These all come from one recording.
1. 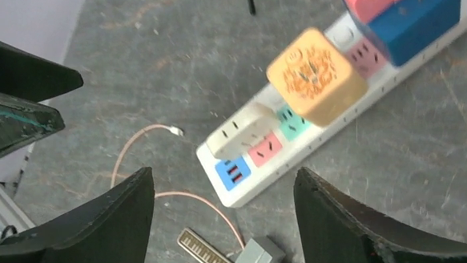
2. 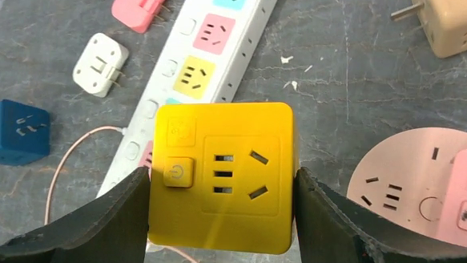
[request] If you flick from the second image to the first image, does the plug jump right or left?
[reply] Right.
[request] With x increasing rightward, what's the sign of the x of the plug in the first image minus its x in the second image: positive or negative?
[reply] Positive.
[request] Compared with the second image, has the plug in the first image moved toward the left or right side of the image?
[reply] Right.
